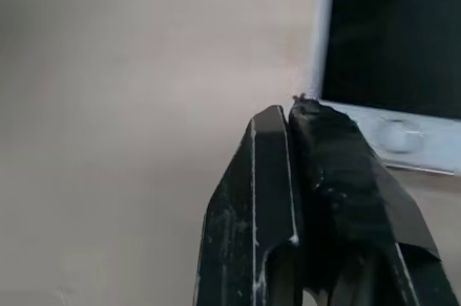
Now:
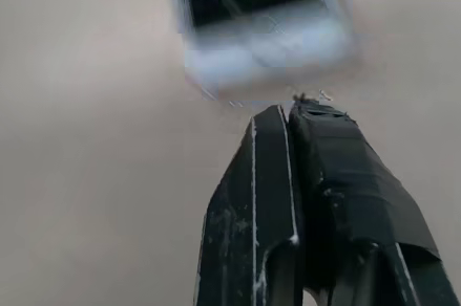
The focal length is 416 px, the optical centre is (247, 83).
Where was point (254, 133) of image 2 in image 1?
on the gripper
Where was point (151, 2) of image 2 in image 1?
[307, 36]
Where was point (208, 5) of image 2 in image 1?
[374, 55]
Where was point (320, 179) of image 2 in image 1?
on the gripper
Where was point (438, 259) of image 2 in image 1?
on the gripper
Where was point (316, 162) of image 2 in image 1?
on the gripper
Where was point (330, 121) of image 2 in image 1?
on the gripper
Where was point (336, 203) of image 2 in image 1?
on the gripper
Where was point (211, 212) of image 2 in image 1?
on the gripper
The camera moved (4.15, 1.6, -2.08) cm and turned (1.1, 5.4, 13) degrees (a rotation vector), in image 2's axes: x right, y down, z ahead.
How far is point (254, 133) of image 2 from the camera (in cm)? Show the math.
In image 1: it moves with the camera, so can't triangulate
Estimated depth ≈ 7.8 cm
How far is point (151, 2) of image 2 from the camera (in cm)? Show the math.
In image 1: (307, 36)
Lens distortion: small
Corrected for the turn = (307, 36) rotated by (-1.1, -5.4, -13) degrees = (257, 37)
Parallax in x = 257 − 151 = 106 px
Pixels from centre = 257 − 247 = 10 px
Depth = (focal length × move right − pixels from centre × move ahead) / parallax = (416 × 4.15 − 10 × (-2.08)) / 106 = (1726.4 − (-20.8)) / 106 = 1747.2 / 106 = 16.5 cm
